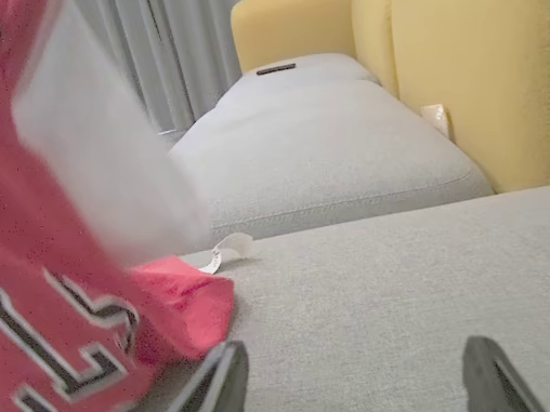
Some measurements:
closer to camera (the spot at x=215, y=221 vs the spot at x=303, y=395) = spot at x=303, y=395
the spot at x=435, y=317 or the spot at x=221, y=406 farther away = spot at x=435, y=317
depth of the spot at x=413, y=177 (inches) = 27.5
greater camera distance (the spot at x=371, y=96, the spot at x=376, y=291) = spot at x=371, y=96
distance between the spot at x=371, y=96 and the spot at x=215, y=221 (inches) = 26.7
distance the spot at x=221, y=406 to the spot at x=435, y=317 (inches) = 9.0
